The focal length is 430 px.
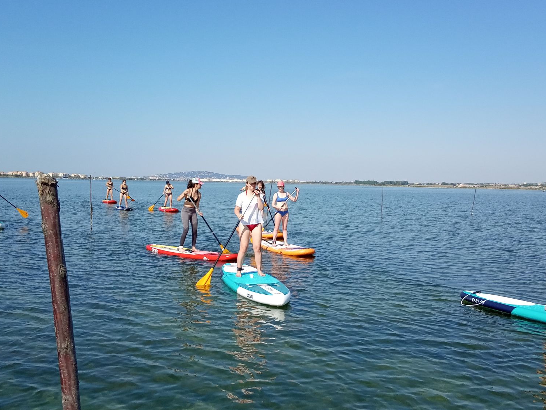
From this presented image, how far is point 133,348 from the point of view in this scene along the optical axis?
8.52m

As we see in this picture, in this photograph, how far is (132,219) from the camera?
34.2 metres

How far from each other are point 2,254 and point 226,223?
19.4m

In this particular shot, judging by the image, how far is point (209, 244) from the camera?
22.1 meters

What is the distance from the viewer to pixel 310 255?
747 inches

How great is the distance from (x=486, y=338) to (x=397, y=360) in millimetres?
2770

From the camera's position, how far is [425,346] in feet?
29.2

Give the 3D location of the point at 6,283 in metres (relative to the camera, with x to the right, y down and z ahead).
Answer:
(-8.02, 2.38, 13.28)

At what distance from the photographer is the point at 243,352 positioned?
8418 millimetres

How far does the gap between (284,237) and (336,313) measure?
31.2ft

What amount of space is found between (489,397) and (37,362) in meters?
7.86

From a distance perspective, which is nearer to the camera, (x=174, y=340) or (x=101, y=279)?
(x=174, y=340)

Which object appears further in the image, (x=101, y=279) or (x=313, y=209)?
(x=313, y=209)

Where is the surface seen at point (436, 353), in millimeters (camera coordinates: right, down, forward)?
(3341, 3039, 8522)

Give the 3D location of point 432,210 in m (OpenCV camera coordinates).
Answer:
(21.96, 0.86, 58.85)

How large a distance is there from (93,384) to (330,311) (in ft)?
20.0

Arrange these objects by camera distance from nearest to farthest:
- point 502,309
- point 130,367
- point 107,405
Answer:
point 107,405
point 130,367
point 502,309

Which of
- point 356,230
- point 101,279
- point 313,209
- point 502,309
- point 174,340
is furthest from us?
point 313,209

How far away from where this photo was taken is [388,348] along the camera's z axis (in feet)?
28.7

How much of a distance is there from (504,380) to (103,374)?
7.03m

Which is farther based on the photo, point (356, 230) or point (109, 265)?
point (356, 230)

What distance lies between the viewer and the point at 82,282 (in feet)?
44.6

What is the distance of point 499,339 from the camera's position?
370 inches
